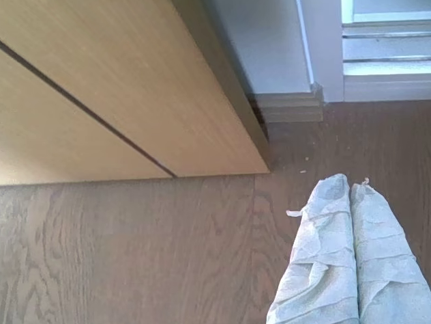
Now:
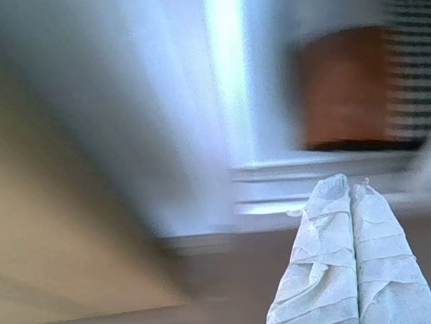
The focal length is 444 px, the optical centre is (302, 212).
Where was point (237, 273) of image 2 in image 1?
[326, 147]
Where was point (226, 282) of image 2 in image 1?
[313, 155]
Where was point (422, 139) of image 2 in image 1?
out of view
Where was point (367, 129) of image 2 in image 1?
out of view
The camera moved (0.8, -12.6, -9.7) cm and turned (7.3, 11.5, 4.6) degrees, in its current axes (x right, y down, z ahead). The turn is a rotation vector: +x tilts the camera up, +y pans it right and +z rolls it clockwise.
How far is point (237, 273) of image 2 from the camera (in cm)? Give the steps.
Same point in image 1: (326, 147)
Lens distortion: small
Corrected for the turn = (326, 147) rotated by (-7.3, -11.5, -4.6) degrees = (234, 206)
Shift in y = 206 - 273 = -67 px
Pixels from centre = 206 - 212 = -6 px
Depth = (focal length × move down - pixels from centre × move ahead) / shift = (444 × (-12.6) - (-6) × (-9.7)) / (-67) = (-5594.4 - 58.2) / (-67) = -5652.6 / (-67) = 84.4 cm
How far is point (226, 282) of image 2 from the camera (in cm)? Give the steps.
Same point in image 1: (313, 155)
Lens distortion: small
Corrected for the turn = (313, 155) rotated by (-7.3, -11.5, -4.6) degrees = (221, 214)
Shift in y = 214 - 282 = -68 px
Pixels from centre = 214 - 212 = 2 px
Depth = (focal length × move down - pixels from centre × move ahead) / shift = (444 × (-12.6) - 2 × (-9.7)) / (-68) = (-5594.4 - (-19.4)) / (-68) = -5575 / (-68) = 82.0 cm
